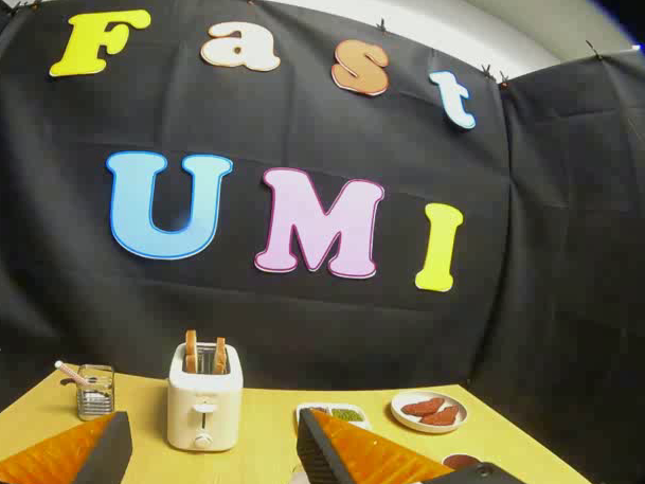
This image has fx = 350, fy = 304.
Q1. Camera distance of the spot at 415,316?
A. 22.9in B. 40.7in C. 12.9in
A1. B. 40.7in

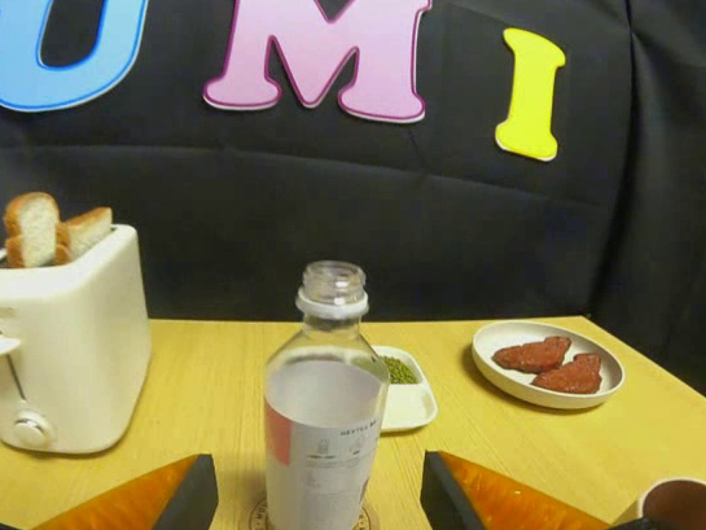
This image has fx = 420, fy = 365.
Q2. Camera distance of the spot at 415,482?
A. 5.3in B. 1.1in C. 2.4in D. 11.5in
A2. D. 11.5in

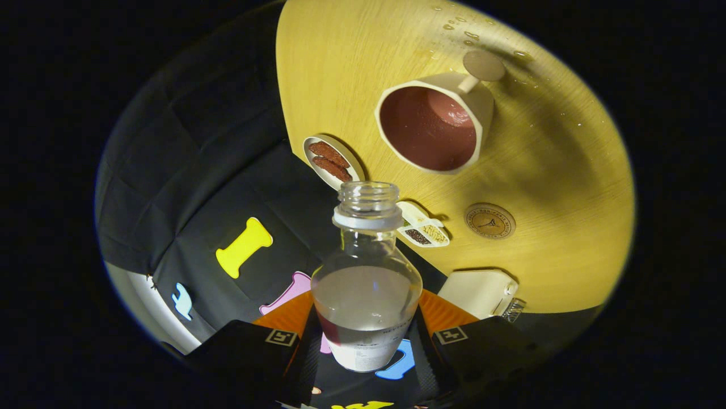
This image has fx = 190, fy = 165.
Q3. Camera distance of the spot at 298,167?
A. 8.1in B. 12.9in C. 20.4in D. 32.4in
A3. D. 32.4in

